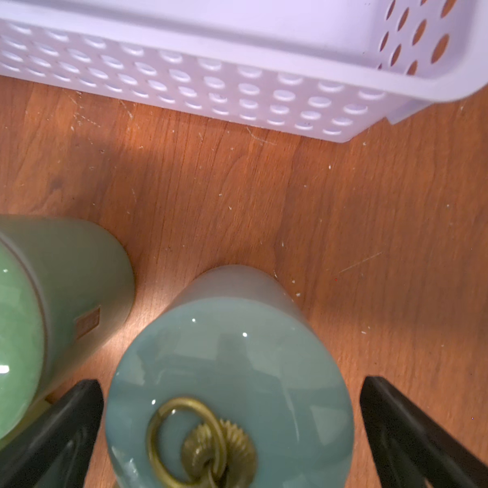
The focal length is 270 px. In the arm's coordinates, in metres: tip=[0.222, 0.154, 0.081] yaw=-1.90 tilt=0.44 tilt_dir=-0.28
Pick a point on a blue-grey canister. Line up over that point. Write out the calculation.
Blue-grey canister: pixel (227, 360)
Spot straight below the gripper: (236, 396)
Error right in the image ≈ -0.002 m
Error up in the image ≈ 0.019 m
Image right, in the arm's axes = (cos(yaw), sin(yaw)) = (cos(-1.90), sin(-1.90)) = (-0.323, -0.946)
Image up, in the arm's axes = (-sin(yaw), cos(yaw)) = (0.946, -0.323)
Move = error right × image right + error up × image up = -0.002 × (-0.323, -0.946) + 0.019 × (0.946, -0.323) = (0.019, -0.004) m
Target = tip + move = (0.222, 0.154) + (0.019, -0.004) = (0.241, 0.150) m
Length of the move = √(0.019² + (-0.004)²) = 0.019 m
Lined up before the move (within 0.02 m)? 0.019 < 0.02, so yes
